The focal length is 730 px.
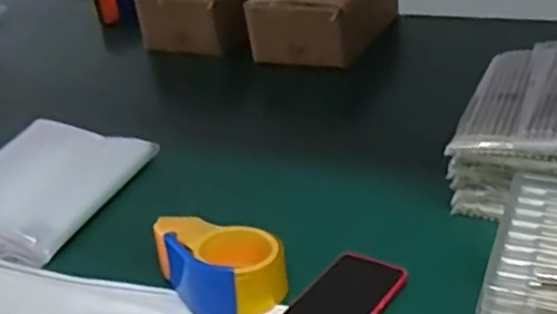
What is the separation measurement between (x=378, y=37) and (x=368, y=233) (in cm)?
33.7

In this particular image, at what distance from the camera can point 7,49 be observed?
1.492 meters

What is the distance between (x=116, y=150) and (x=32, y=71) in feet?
1.980

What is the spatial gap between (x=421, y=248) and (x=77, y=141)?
0.470 meters

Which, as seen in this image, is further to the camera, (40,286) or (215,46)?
(215,46)

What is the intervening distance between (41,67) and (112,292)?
826mm

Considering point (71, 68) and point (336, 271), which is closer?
point (336, 271)

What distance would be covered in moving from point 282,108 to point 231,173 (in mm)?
140

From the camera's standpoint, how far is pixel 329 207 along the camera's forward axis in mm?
1105

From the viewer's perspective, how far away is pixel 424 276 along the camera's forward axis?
3.139 feet

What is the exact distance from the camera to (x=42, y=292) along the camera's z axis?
0.752m

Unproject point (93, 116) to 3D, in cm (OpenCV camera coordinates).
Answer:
(-34.9, -7.6, 144.3)

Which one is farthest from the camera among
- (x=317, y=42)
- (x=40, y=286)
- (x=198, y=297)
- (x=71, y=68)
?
(x=71, y=68)

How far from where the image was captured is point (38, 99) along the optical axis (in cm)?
143.7

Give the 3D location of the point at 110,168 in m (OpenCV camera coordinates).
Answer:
(-0.202, 0.015, 0.914)

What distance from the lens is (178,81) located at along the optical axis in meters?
1.290

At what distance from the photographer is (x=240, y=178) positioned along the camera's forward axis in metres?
1.225

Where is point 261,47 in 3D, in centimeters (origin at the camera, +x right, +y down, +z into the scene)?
(-2.5, -17.3, 117.2)

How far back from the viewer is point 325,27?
3.592 ft

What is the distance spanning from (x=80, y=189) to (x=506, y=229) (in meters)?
0.524

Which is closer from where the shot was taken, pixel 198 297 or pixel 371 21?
pixel 198 297

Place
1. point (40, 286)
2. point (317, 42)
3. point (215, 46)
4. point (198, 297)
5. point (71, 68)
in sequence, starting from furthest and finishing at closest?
point (71, 68), point (215, 46), point (317, 42), point (40, 286), point (198, 297)

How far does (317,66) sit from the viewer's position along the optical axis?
1.141 meters
